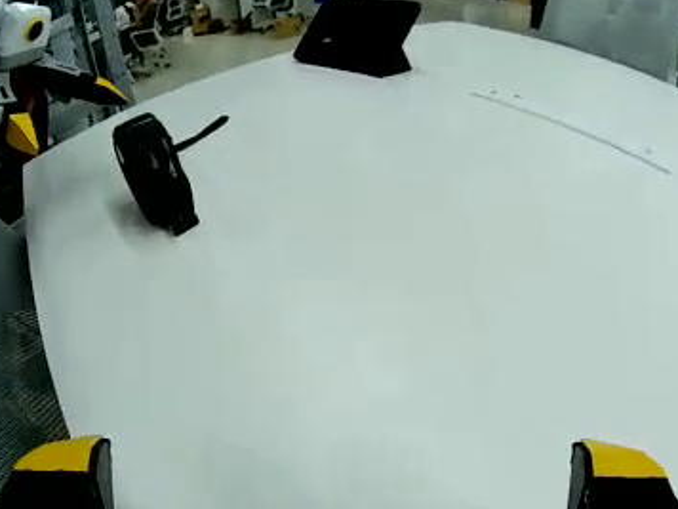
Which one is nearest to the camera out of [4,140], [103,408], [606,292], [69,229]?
[103,408]

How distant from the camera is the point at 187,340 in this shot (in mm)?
234

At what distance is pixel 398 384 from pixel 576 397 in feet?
0.329

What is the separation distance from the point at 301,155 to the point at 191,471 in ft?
0.981

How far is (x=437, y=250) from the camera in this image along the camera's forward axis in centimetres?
27.7

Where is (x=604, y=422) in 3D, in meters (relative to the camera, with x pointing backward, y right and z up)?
(-0.169, 0.142, -0.091)

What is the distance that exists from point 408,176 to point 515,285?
144mm

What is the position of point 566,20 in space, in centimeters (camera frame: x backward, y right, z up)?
(-98.1, 72.9, 74.5)

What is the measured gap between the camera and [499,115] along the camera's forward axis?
0.434m

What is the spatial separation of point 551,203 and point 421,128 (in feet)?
0.550

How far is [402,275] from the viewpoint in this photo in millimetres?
261

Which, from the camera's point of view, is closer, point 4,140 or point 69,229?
point 4,140

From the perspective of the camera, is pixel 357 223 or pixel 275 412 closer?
pixel 275 412

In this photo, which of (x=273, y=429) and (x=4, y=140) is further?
(x=4, y=140)

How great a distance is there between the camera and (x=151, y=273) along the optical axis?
0.924 ft

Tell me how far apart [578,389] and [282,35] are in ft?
15.117

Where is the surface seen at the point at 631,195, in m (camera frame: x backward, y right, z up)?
(-0.310, 0.279, 0.055)

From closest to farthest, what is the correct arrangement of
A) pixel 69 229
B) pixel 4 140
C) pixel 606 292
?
pixel 606 292
pixel 4 140
pixel 69 229

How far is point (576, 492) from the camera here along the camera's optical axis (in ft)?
0.263

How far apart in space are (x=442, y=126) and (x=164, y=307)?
0.332 m

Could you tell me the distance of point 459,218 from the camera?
0.300m

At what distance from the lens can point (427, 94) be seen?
1.602 ft

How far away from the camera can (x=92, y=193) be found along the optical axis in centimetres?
38.7
